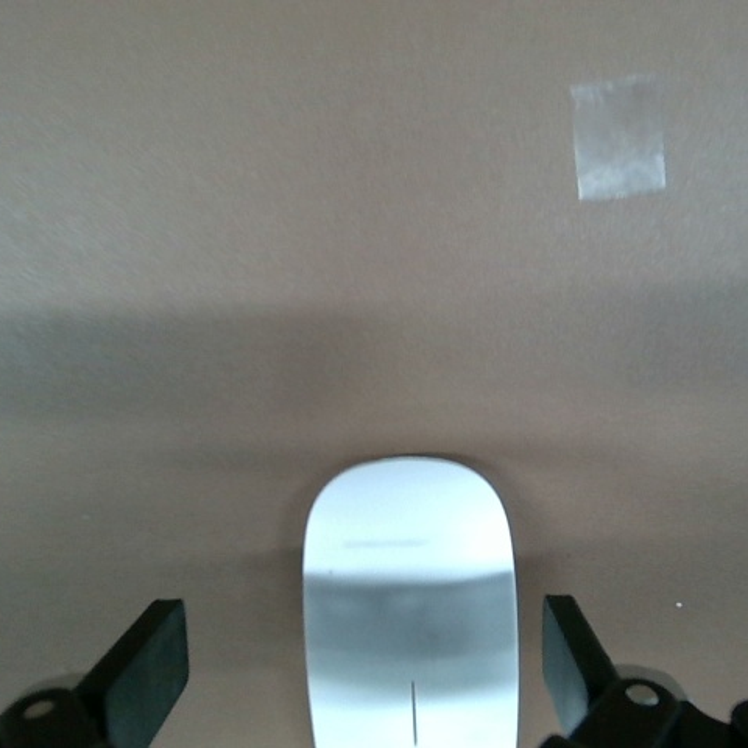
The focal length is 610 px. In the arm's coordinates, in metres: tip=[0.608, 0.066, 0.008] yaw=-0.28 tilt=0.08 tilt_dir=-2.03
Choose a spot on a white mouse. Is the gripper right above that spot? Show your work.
White mouse: pixel (409, 561)
Going straight down, the gripper lands at: (368, 600)
Gap right in the image ~ 0.011 m
Gap up in the image ~ 0.012 m
Image right, in the arm's axes = (cos(yaw), sin(yaw)) = (cos(-0.28), sin(-0.28)) = (0.961, -0.276)
Image up, in the arm's axes = (-sin(yaw), cos(yaw)) = (0.276, 0.961)
Move = gap right * image right + gap up * image up = 0.011 * (0.961, -0.276) + 0.012 * (0.276, 0.961) = (0.014, 0.008) m
Goal = tip + move = (0.608, 0.066) + (0.014, 0.008) = (0.622, 0.074) m
Distance to move = sqrt(0.014**2 + 0.008**2) = 0.016 m
Lined up (within 0.02 m)? 0.016 < 0.02, so yes
